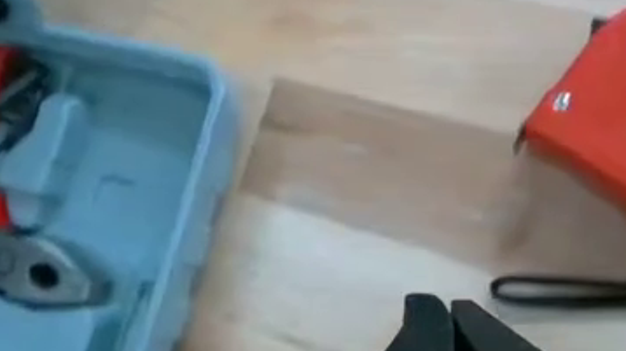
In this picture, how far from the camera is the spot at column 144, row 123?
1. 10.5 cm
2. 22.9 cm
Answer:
2. 22.9 cm
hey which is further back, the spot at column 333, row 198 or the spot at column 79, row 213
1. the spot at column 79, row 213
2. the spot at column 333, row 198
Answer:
1. the spot at column 79, row 213
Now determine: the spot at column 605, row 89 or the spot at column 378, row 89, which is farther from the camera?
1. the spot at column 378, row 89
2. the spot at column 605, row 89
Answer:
1. the spot at column 378, row 89
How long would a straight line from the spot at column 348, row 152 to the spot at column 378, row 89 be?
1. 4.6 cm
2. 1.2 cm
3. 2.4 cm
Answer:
3. 2.4 cm
